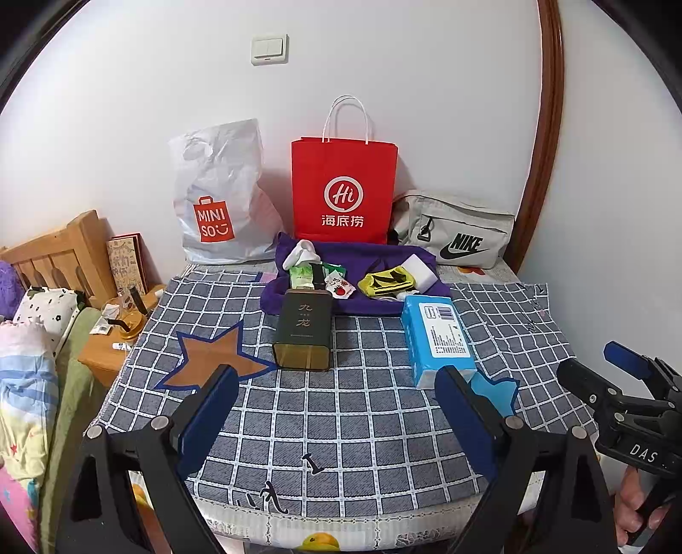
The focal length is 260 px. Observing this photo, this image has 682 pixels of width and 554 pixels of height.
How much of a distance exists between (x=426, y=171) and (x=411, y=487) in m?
0.705

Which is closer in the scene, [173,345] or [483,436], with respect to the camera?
[483,436]

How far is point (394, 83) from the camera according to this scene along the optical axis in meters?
0.474

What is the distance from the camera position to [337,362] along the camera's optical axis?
15.57 inches

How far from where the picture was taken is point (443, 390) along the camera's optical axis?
10.4 cm

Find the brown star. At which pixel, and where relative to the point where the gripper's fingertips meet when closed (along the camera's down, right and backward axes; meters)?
(213,356), offset (0.062, -0.198, -0.251)

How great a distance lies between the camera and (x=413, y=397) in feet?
1.143

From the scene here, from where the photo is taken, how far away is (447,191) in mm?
663

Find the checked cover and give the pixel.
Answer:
(341, 409)

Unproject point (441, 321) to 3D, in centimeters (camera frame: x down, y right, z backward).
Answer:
(4.1, 16.6, -39.3)

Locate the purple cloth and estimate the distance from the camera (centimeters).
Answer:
[375, 304], 45.6 centimeters

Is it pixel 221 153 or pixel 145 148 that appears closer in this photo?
pixel 221 153

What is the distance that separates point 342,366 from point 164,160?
71.4 centimetres

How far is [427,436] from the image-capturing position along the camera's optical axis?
0.301 meters

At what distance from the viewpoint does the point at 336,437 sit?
0.300m

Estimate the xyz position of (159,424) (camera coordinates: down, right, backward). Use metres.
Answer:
(0.043, -0.059, -0.065)

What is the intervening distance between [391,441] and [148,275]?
936 millimetres

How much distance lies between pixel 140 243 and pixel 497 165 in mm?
1175

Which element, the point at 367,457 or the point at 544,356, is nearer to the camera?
the point at 367,457

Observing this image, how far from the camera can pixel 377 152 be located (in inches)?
19.23
